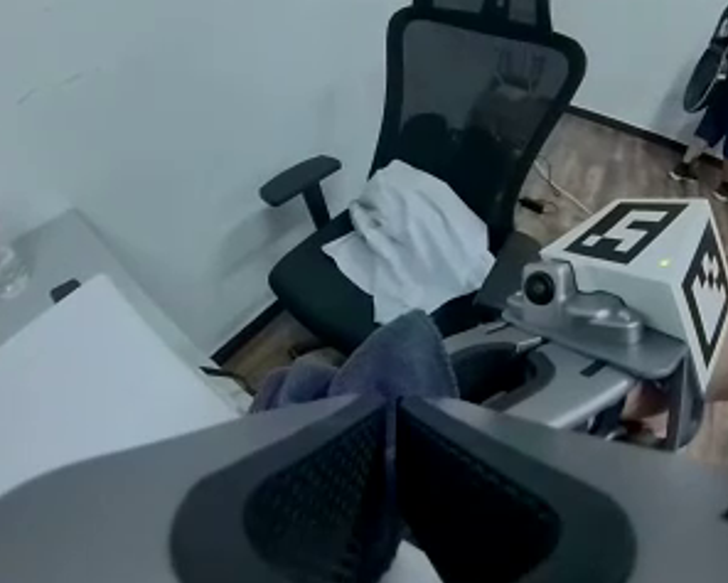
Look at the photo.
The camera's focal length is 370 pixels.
**Question:** How far apart, point to point, are the spot at pixel (554, 153) and the spot at pixel (151, 62) (cm)? Round it. Digits only.
**Answer:** 243

**Question:** From the camera, how far is the spot at pixel (628, 318) (cm)? Round it. Digits only.
**Answer:** 14

**Question:** I'd like the distance from the camera to the spot at pixel (126, 163). I need it in cm. Round it. Digits only.
**Answer:** 67

**Question:** i need the depth for the spot at pixel (362, 166)
I need it in cm. Round it. Digits only.
**Answer:** 135

**Question:** Given the spot at pixel (537, 116) and the spot at pixel (554, 153), return the one closer to the camera.
**Answer:** spot at pixel (537, 116)

**Question:** From the camera's point of view, is the spot at pixel (655, 242) or the spot at pixel (151, 62) farther away?
**Answer:** spot at pixel (151, 62)

**Question:** Between the spot at pixel (537, 116) and the spot at pixel (126, 163), how far is it (cm)? Round it. Digits only.
**Answer:** 92

